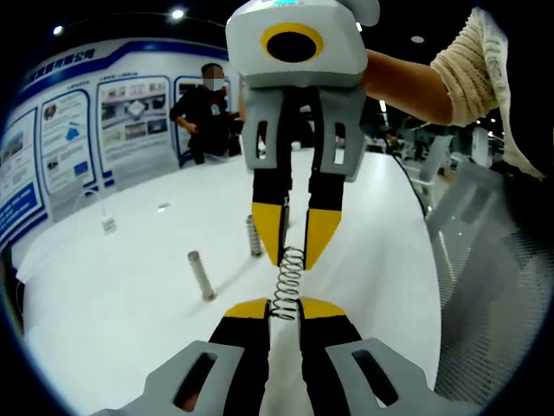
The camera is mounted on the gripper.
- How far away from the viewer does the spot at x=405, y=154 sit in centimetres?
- About 413.3 cm from the camera.
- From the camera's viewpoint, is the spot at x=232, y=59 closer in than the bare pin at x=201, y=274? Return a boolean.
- True
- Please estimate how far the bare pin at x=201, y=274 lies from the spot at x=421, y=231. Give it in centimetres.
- Approximately 34.5 cm.
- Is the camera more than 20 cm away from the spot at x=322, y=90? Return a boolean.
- False
